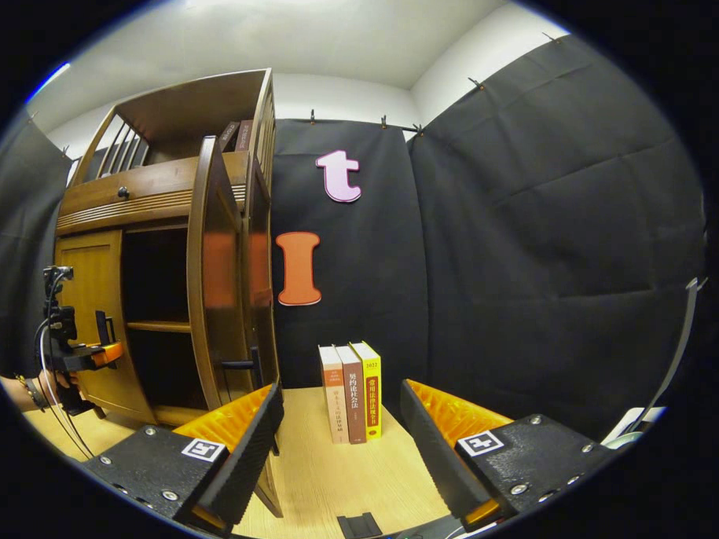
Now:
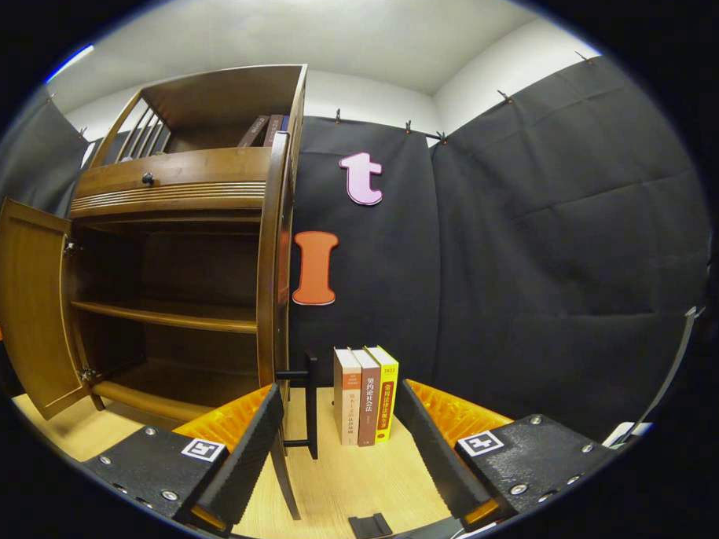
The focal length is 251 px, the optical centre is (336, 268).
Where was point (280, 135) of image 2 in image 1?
[210, 139]
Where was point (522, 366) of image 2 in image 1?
[516, 354]
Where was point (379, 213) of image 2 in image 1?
[359, 209]
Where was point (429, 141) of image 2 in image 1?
[406, 134]
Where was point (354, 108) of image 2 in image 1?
[331, 108]
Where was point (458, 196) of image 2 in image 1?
[438, 186]
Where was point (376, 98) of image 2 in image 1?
[353, 96]
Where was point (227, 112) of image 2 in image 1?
[200, 121]
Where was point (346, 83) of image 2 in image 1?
[321, 84]
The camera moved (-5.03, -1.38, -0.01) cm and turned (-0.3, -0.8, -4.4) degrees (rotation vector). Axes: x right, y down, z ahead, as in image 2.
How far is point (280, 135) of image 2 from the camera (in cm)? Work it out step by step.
Match in image 1: (210, 139)
Lens distortion: too large to triangulate
Depth ~ 16.7 cm
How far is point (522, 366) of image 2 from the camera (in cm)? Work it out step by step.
Match in image 1: (516, 354)
Lens distortion: too large to triangulate
Depth ~ 57.5 cm
